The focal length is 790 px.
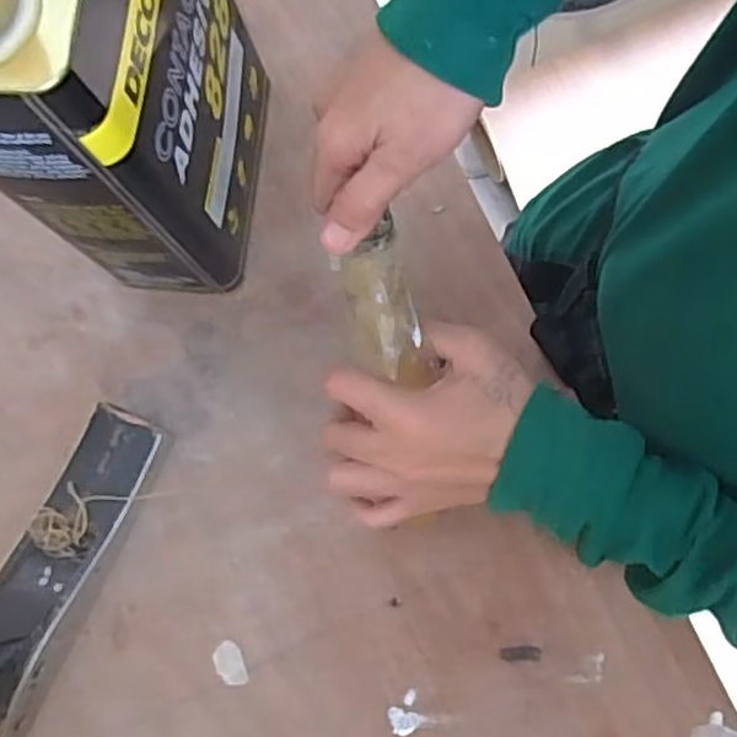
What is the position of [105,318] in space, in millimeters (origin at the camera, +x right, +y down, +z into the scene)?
(-170, -33, 537)

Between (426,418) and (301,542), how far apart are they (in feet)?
0.48

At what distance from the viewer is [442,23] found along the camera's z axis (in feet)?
1.06

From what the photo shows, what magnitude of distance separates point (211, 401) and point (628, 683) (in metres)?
0.31

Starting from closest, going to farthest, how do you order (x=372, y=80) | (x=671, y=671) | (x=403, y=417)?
(x=372, y=80), (x=403, y=417), (x=671, y=671)

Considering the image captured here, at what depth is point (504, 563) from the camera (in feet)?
1.55

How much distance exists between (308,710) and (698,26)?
1.33 metres

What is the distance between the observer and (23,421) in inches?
20.70

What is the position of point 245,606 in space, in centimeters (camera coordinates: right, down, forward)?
(-7.2, 14.5, 48.7)

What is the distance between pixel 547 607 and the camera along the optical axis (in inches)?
18.33

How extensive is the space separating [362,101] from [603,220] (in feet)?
0.72

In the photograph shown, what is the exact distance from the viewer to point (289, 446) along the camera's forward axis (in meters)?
0.51

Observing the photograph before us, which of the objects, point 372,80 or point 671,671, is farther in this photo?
point 671,671

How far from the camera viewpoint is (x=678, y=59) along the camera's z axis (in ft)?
4.42

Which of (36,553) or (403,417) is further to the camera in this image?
(36,553)

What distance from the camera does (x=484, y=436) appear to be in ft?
1.30

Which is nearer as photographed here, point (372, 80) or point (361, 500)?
point (372, 80)

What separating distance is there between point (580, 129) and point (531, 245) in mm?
907

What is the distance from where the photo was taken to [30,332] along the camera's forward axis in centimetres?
53.9

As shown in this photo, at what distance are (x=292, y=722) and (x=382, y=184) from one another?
322mm

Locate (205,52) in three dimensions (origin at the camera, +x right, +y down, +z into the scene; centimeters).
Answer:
(-8.3, -16.6, 42.5)

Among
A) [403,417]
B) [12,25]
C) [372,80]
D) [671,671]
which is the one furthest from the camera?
[671,671]

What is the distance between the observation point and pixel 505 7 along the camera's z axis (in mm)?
317
